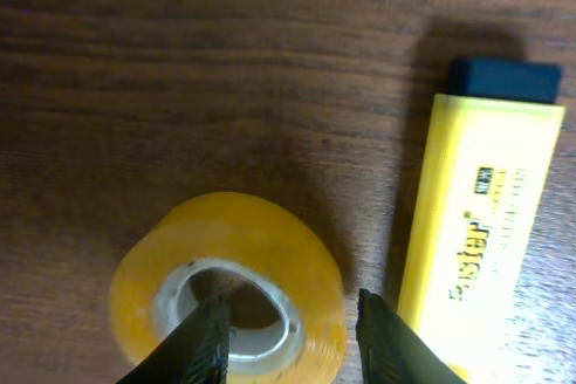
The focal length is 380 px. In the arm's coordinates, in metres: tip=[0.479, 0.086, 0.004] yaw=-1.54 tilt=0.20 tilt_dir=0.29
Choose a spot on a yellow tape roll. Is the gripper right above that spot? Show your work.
Yellow tape roll: pixel (276, 249)
Going straight down, the gripper lands at: (294, 311)
Offset right in the image: about -0.004 m
Offset up in the image: about 0.019 m
Image right, in the arm's axes = (cos(yaw), sin(yaw)) = (cos(-1.54), sin(-1.54)) = (0.031, -1.000)
Image up, in the arm's axes = (-sin(yaw), cos(yaw)) = (1.000, 0.031)
Move = offset right * image right + offset up * image up = -0.004 * (0.031, -1.000) + 0.019 * (1.000, 0.031) = (0.019, 0.005) m
New position = tip + move = (0.479, 0.086) + (0.019, 0.005) = (0.498, 0.091) m
Distance to move = sqrt(0.019^2 + 0.005^2) = 0.01965 m
Lined up (within 0.02 m)? 0.01965 < 0.02, so yes
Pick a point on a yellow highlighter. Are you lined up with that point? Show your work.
Yellow highlighter: pixel (480, 232)
Going straight down, the gripper lands at: (294, 311)
Offset right in the image: about 0.042 m
Offset up in the image: about 0.024 m
Image right, in the arm's axes = (cos(yaw), sin(yaw)) = (cos(-1.54), sin(-1.54)) = (0.031, -1.000)
Image up, in the arm's axes = (-sin(yaw), cos(yaw)) = (1.000, 0.031)
Move = offset right * image right + offset up * image up = 0.042 * (0.031, -1.000) + 0.024 * (1.000, 0.031) = (0.025, -0.041) m
New position = tip + move = (0.479, 0.086) + (0.025, -0.041) = (0.504, 0.045) m
Distance to move = sqrt(0.025^2 + (-0.041)^2) = 0.048 m
Lined up (within 0.02 m)? 0.048 >= 0.02, so no
